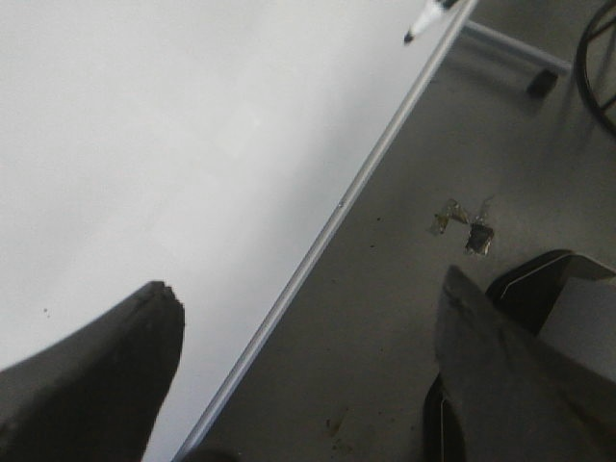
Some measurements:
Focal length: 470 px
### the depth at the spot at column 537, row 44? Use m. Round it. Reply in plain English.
From the viewpoint of this photo, the spot at column 537, row 44 is 1.17 metres away.

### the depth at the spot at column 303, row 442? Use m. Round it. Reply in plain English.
From the viewpoint of this photo, the spot at column 303, row 442 is 1.04 metres away.

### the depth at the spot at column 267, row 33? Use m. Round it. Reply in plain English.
From the viewpoint of this photo, the spot at column 267, row 33 is 0.36 metres away.

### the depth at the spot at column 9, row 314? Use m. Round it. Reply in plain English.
From the viewpoint of this photo, the spot at column 9, row 314 is 0.30 metres away.

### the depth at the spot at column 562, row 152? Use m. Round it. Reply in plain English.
From the viewpoint of this photo, the spot at column 562, row 152 is 1.11 metres away.

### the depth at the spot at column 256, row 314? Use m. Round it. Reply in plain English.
From the viewpoint of this photo, the spot at column 256, row 314 is 0.44 metres away.

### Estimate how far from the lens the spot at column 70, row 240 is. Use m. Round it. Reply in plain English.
The camera depth at the spot at column 70, row 240 is 0.32 metres.

